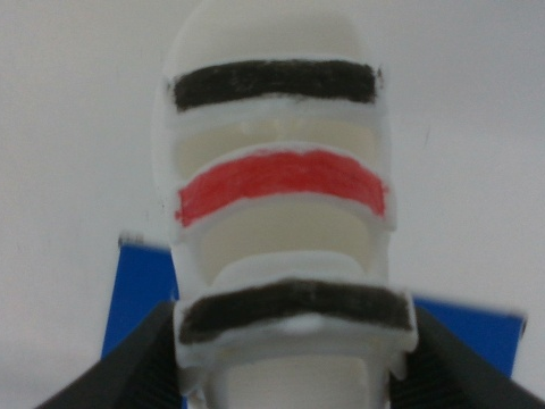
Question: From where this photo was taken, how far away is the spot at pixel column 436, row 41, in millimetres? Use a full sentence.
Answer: The depth of the spot at pixel column 436, row 41 is 244 mm.

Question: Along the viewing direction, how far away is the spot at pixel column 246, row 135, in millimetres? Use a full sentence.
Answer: The depth of the spot at pixel column 246, row 135 is 100 mm.

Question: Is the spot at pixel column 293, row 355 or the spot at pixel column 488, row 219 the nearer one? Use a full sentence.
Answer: Of the spot at pixel column 293, row 355 and the spot at pixel column 488, row 219, the one in front from the camera's view is the spot at pixel column 293, row 355.

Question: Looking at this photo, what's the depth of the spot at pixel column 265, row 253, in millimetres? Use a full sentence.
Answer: The distance between the lens and the spot at pixel column 265, row 253 is 92 mm.

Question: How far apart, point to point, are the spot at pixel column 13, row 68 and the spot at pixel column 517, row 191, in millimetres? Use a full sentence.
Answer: The 3D distance between the spot at pixel column 13, row 68 and the spot at pixel column 517, row 191 comes to 248 mm.

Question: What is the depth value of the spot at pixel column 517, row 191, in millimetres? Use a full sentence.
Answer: The distance from the camera to the spot at pixel column 517, row 191 comes out to 241 mm.

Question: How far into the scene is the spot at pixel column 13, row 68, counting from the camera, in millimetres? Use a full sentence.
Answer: The distance from the camera to the spot at pixel column 13, row 68 is 250 mm.

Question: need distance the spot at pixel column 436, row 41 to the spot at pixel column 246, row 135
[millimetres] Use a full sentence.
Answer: The spot at pixel column 436, row 41 and the spot at pixel column 246, row 135 sit about 177 mm from each other.

